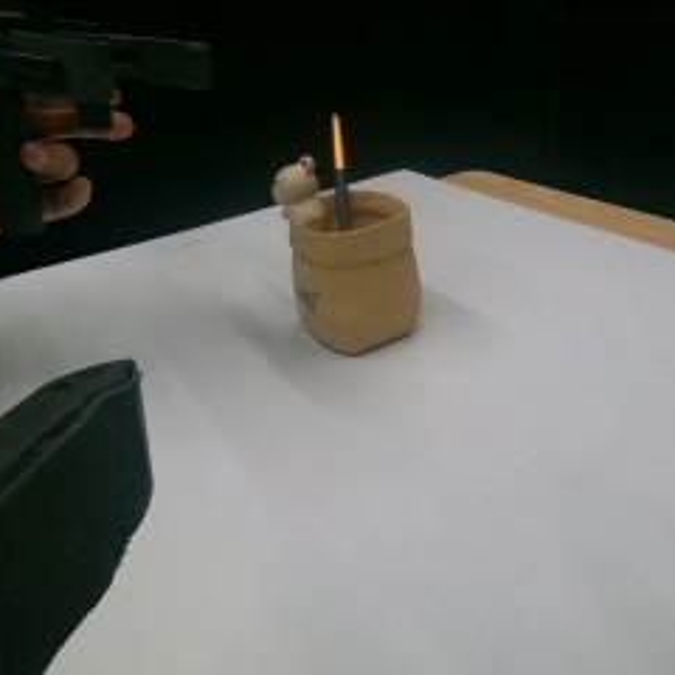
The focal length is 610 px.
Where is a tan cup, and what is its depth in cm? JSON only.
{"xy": [355, 274], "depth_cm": 33.5}
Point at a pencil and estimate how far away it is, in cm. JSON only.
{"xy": [344, 203], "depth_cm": 36.1}
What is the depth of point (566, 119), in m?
1.503
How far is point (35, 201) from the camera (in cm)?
34.2
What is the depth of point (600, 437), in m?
0.279
